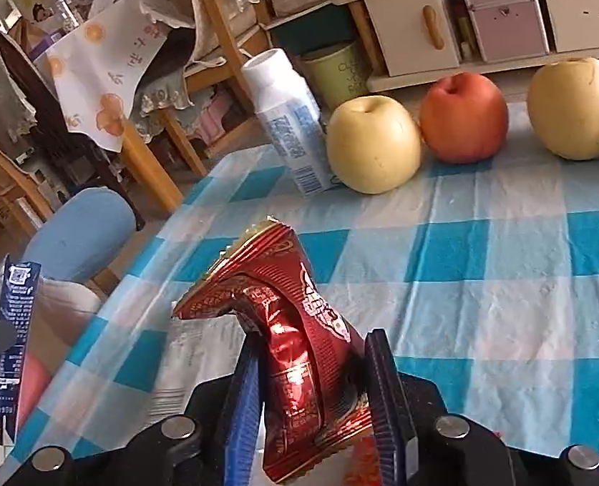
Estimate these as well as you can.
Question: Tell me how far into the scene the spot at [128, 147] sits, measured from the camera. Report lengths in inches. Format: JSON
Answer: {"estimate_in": 54.2}

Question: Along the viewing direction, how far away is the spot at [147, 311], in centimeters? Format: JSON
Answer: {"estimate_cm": 38.7}

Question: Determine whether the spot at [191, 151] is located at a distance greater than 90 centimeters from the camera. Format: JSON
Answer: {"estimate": true}

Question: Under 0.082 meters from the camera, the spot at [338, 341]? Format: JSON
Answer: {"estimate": false}

